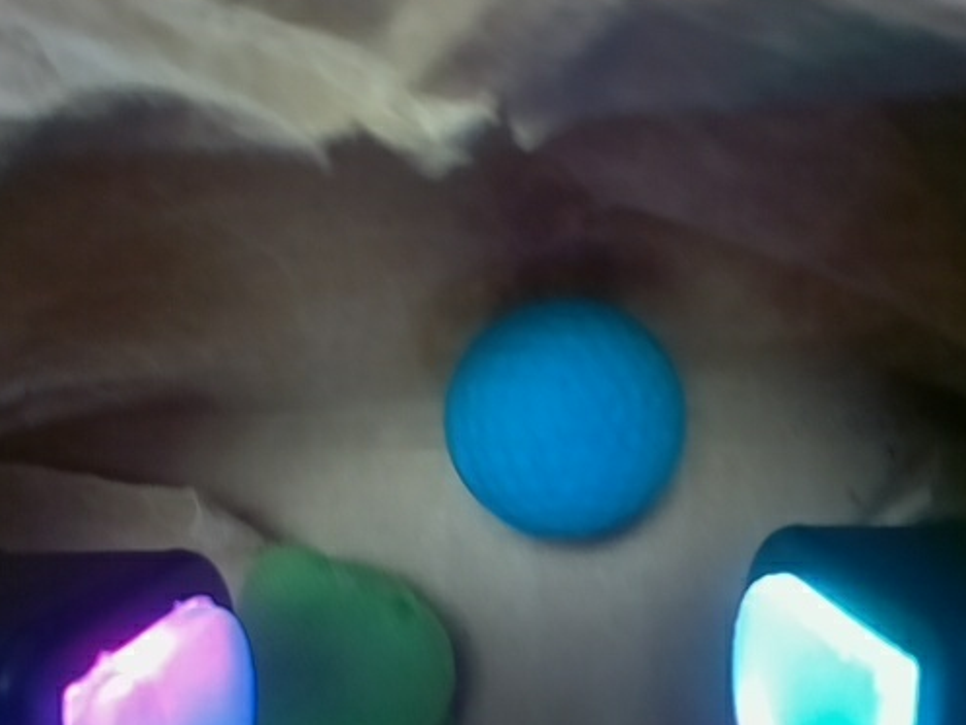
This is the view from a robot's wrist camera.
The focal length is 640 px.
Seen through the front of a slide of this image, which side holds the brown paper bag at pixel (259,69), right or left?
left
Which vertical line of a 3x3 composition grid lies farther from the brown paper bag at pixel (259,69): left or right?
right
